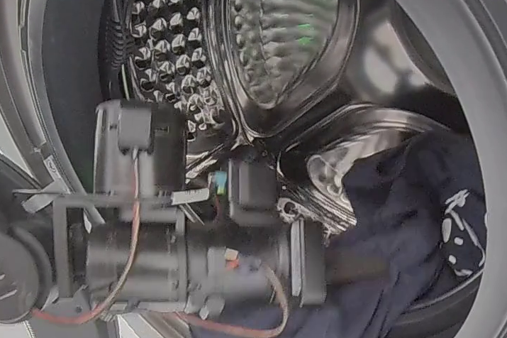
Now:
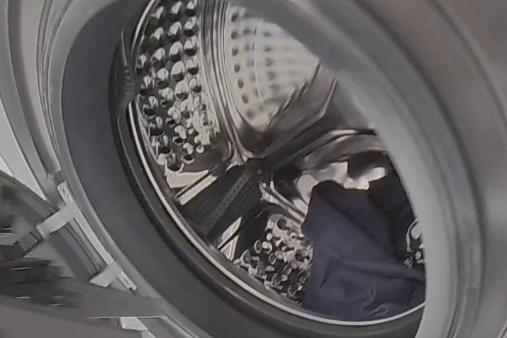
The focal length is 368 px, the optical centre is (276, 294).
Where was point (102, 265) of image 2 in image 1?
hidden
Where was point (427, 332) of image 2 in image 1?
[479, 317]
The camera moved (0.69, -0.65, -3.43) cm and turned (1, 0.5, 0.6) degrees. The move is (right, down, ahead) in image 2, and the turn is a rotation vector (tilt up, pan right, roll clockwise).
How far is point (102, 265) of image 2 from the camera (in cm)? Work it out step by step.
In image 1: hidden, so can't triangulate
Depth by eye: about 36.9 cm
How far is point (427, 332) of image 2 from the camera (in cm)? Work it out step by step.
In image 1: (479, 317)
Lens distortion: too large to triangulate
Depth by eye: about 17.0 cm
